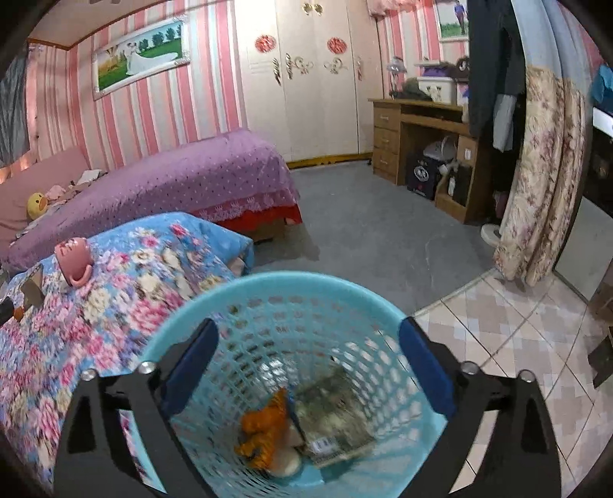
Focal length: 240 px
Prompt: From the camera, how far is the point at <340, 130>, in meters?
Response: 2.34

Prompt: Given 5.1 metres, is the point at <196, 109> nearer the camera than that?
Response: Yes

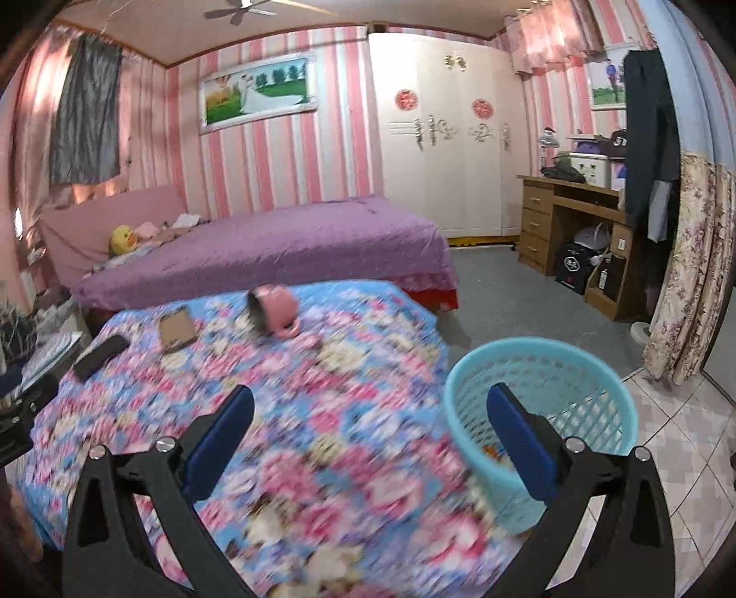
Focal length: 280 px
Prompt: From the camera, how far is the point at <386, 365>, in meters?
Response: 0.35

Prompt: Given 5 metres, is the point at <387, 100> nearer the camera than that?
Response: Yes

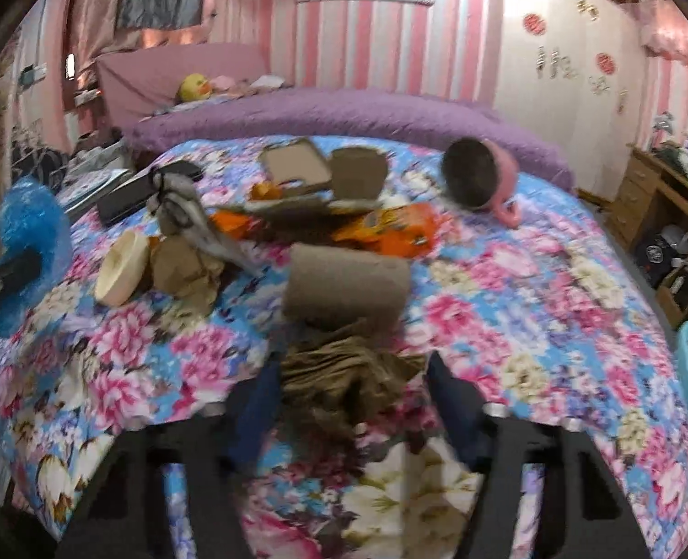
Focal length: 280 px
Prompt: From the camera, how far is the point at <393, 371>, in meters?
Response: 0.10

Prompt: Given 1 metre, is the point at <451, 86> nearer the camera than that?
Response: No

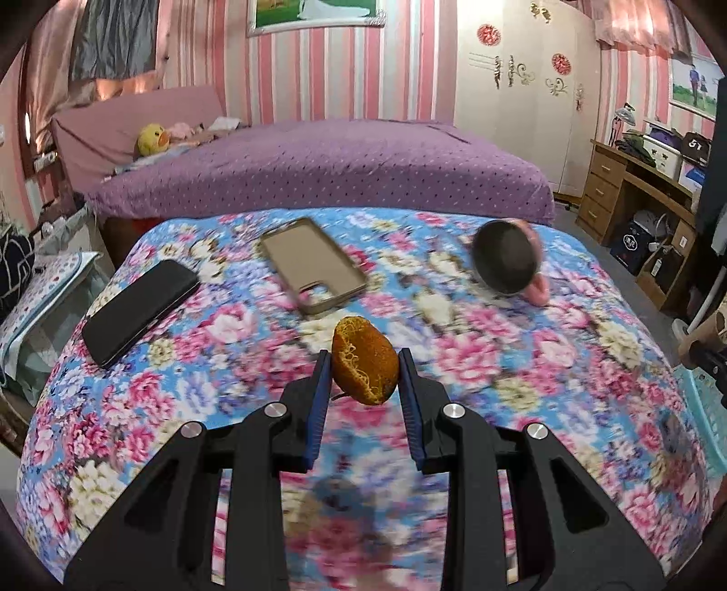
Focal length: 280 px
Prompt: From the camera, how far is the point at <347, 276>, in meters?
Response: 0.29

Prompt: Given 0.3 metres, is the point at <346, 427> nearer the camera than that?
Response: Yes

